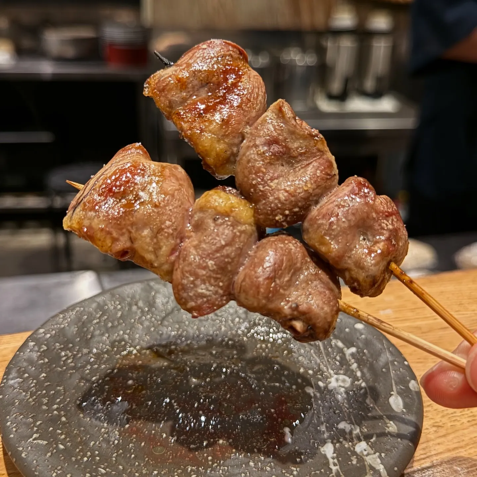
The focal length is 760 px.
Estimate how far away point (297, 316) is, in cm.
20.4
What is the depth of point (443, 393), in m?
0.216
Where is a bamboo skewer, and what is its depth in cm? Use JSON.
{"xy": [387, 326], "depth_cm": 20.9}
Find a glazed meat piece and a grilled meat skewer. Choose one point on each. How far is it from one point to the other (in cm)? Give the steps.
Glazed meat piece: at (211, 100), depth ≈ 21.3 cm
Grilled meat skewer: at (199, 243), depth ≈ 20.6 cm
Offset across the image ≈ 4.0 cm
Depth offset = 21.3 − 20.6 = 0.7 cm
Total distance = √(offset across the image² + depth offset²) = √(4.0² + 0.7²) = 4.1 cm
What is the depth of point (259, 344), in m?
0.245
